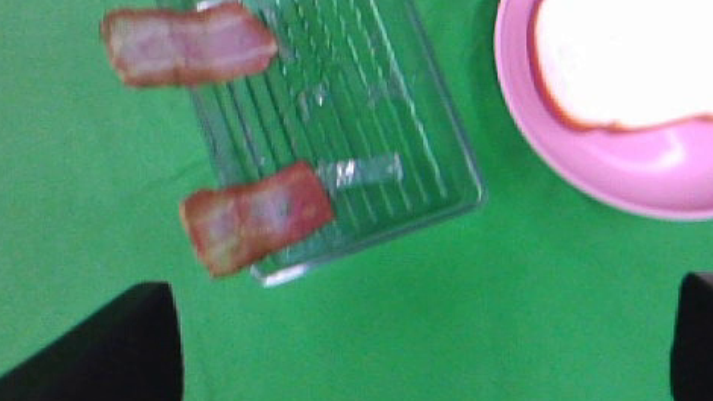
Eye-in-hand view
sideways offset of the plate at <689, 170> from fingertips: right 165 mm
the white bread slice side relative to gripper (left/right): right
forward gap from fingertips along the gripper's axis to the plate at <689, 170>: 314 mm
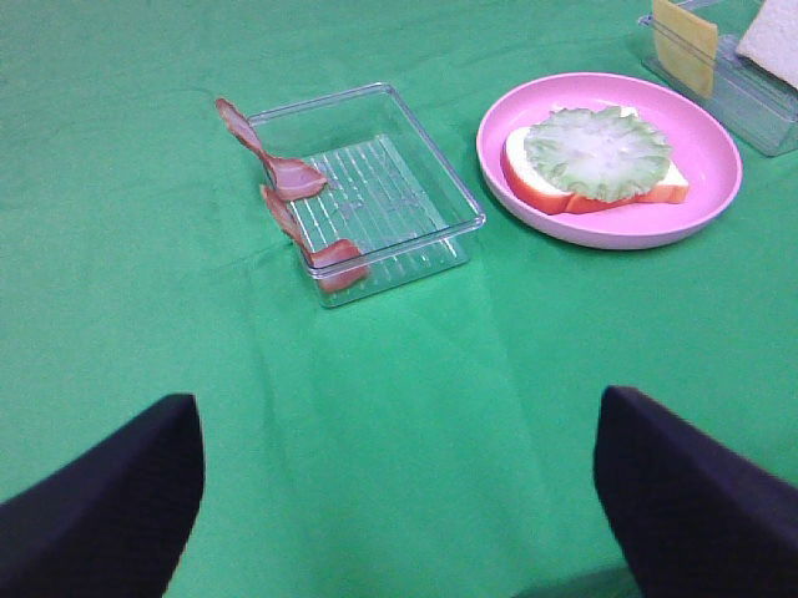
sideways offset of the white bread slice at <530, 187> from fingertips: right 113 mm
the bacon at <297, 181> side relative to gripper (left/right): left
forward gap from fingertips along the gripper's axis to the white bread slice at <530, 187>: 383 mm
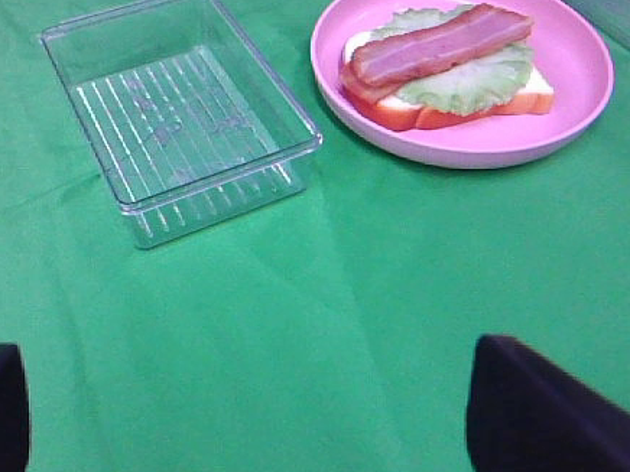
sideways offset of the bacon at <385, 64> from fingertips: right 104 mm
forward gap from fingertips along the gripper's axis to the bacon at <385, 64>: 402 mm
